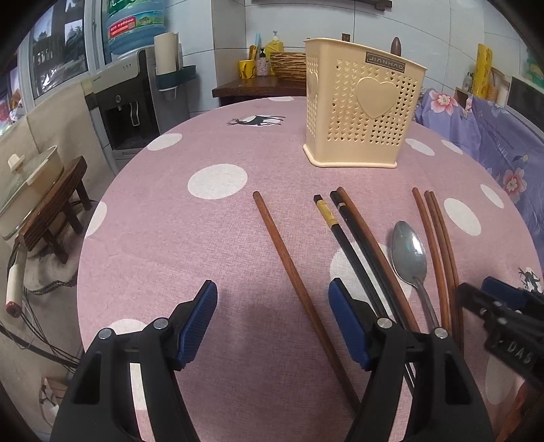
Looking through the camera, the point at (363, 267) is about 0.147m away.
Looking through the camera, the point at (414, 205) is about 0.198m away.
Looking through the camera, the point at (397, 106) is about 0.181m away.
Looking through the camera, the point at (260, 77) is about 0.835m away.
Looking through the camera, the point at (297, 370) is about 0.103m away.
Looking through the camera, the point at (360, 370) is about 0.099m away.
